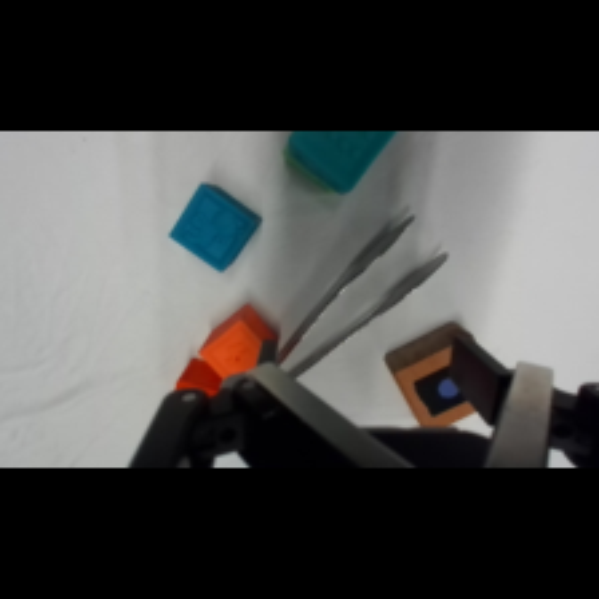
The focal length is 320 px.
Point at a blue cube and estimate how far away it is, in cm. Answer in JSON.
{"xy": [215, 225], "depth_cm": 28.0}
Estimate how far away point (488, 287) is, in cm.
34.6
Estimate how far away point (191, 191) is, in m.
0.32
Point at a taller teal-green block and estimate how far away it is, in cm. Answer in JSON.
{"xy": [338, 153], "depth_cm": 21.5}
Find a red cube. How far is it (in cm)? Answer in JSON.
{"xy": [193, 378], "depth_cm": 32.8}
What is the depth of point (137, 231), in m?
0.33
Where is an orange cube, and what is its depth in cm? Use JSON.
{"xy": [242, 340], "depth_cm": 30.9}
